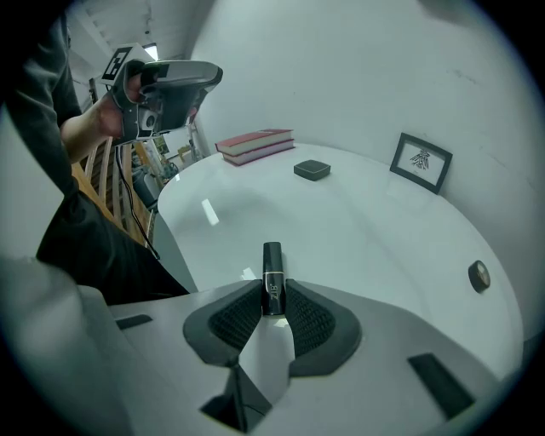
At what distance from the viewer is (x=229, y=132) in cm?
116.9

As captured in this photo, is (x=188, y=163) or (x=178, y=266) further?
(x=188, y=163)

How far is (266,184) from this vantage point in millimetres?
278

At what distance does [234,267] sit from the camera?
14.6cm

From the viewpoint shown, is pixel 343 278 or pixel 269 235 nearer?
pixel 343 278

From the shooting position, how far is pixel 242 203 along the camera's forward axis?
9.43 inches

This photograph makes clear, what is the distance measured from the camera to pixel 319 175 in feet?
0.872

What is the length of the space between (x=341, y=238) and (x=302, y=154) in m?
0.345

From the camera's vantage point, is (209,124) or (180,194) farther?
(209,124)

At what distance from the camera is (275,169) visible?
33.1 centimetres

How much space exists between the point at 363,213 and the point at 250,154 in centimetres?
35.5

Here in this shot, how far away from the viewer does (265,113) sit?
25.25 inches

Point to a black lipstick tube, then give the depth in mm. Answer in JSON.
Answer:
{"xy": [273, 271], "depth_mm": 120}

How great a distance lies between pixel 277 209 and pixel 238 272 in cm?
11.6

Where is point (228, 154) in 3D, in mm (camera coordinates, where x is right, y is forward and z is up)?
(-140, 391, 211)

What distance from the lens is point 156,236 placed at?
137.5cm

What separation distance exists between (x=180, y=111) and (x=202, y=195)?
0.595 ft

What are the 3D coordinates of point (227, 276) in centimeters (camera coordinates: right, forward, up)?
(-5.0, 13.9, -6.8)
